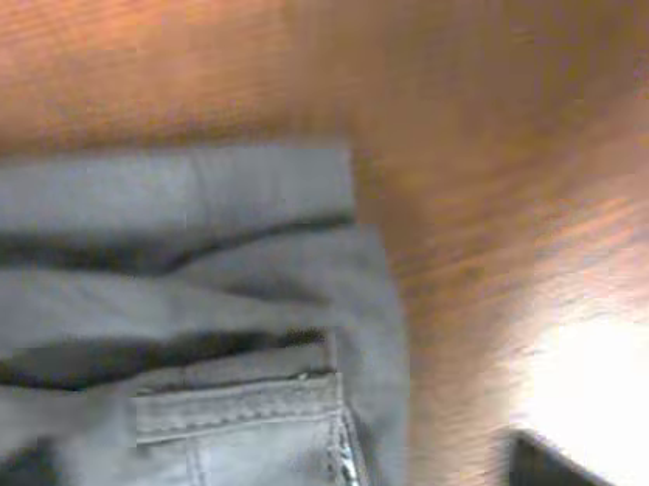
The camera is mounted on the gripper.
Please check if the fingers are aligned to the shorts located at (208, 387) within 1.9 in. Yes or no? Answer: Yes.
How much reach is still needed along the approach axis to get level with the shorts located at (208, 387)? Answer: 4 cm.
